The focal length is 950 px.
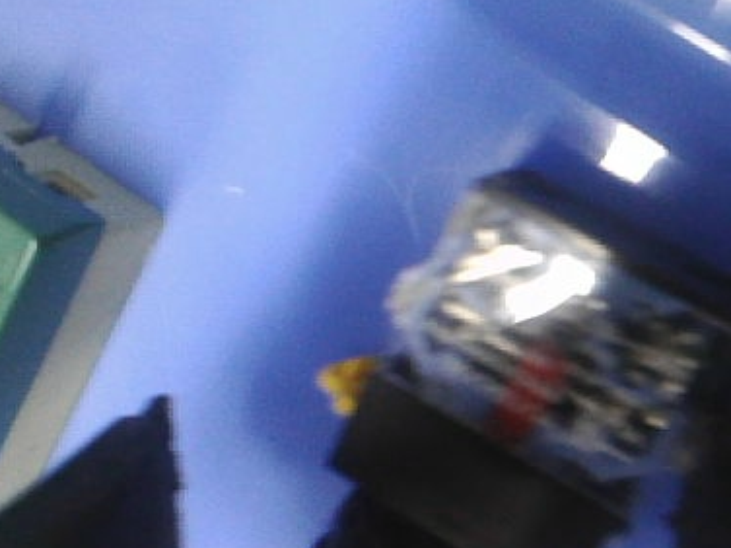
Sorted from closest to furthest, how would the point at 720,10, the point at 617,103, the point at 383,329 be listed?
the point at 720,10, the point at 617,103, the point at 383,329

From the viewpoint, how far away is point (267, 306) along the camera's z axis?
0.147 meters

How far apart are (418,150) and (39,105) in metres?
0.063

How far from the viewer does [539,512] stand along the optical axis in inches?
4.11

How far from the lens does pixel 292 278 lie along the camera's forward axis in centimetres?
14.5

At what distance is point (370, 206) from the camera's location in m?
0.138

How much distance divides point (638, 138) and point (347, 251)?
1.77 inches

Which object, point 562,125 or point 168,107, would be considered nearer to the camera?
point 562,125

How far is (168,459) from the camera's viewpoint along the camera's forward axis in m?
0.111

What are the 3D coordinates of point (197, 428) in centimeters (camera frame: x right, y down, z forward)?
(-2.7, 2.5, 15.6)

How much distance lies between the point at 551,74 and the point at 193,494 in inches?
3.47

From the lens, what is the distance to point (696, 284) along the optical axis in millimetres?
106

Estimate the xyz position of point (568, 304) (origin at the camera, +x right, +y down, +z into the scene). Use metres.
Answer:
(0.022, 0.003, 0.102)

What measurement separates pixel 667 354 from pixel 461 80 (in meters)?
0.050

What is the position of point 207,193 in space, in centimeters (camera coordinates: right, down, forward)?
(-2.4, -1.2, 14.7)

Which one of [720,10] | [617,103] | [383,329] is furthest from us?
[383,329]

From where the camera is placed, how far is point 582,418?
0.103 metres

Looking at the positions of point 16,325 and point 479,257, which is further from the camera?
point 16,325

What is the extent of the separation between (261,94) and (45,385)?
5.5 centimetres

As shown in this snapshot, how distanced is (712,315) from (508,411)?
2.4cm

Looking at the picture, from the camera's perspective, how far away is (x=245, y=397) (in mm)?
152

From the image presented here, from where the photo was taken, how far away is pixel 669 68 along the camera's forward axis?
3.99 inches

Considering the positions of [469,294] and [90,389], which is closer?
[469,294]
